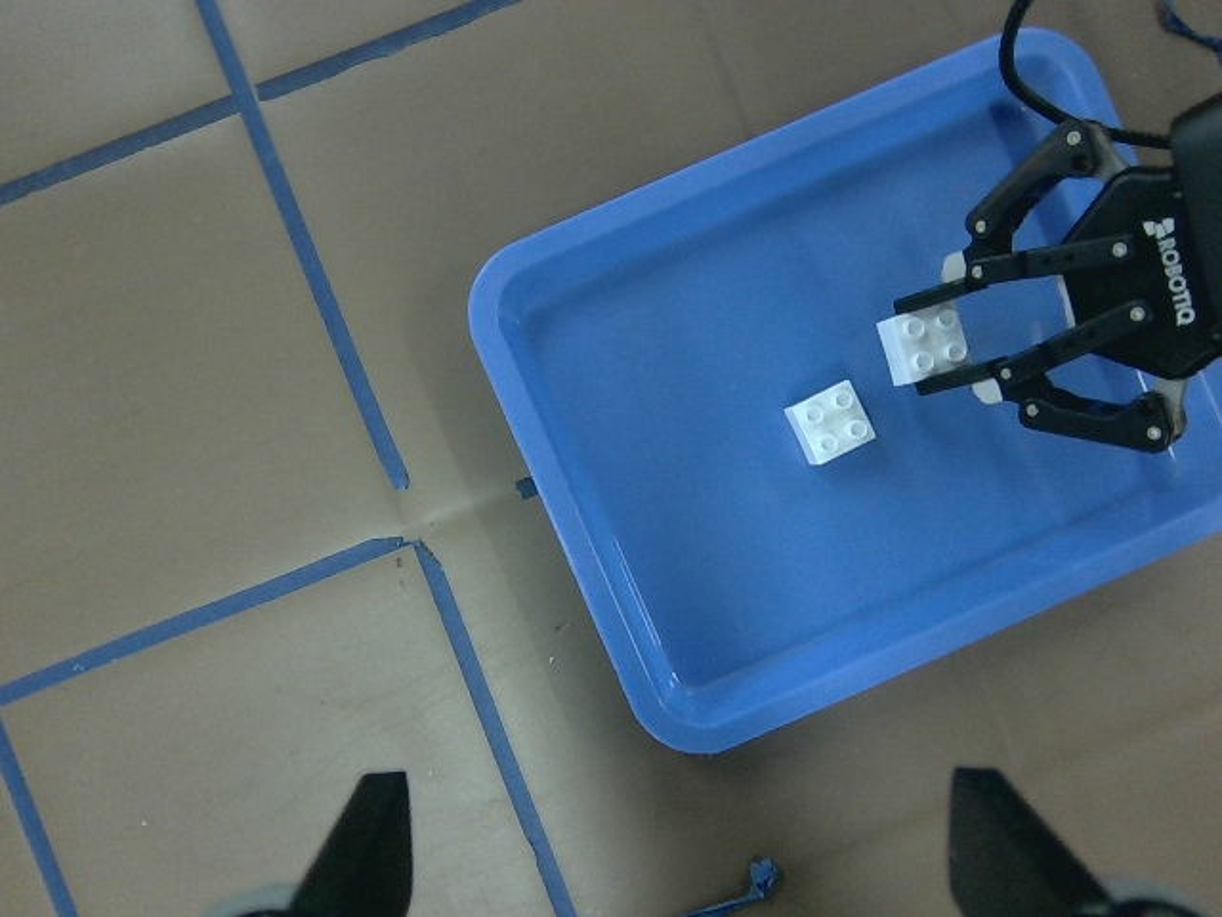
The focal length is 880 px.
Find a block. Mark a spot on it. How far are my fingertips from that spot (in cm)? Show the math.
Where the fingertips would meet: pixel (684, 779), depth ≈ 16.0 cm
Block: pixel (829, 421), depth ≈ 44.3 cm
Forward = object depth − fingertip depth = 44.3 − 16.0 = 28.3 cm
Right of the fingertips ≈ 9.4 cm
Down from the fingertips ≈ -7.6 cm
Distance = √(forward² + right² + down²) = √(28.3² + 9.4² + (-7.6)²) = 30.8 cm
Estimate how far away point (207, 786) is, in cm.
45.7
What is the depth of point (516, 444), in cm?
46.1
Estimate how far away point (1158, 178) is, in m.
0.314
